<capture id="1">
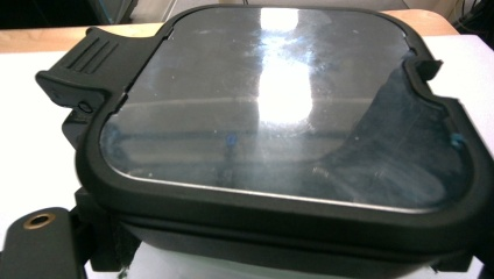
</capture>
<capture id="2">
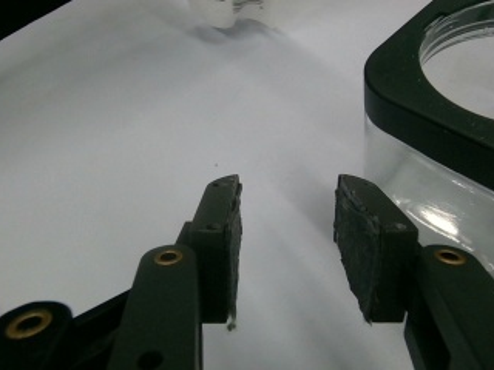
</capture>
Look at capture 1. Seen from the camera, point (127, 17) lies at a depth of 125.9 cm.
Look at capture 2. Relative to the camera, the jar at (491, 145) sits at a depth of 7.6 cm.
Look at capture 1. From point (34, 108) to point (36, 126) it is 2.3 cm.
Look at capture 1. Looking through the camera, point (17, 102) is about 19.7 cm away.
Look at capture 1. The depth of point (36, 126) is 17.8 cm.
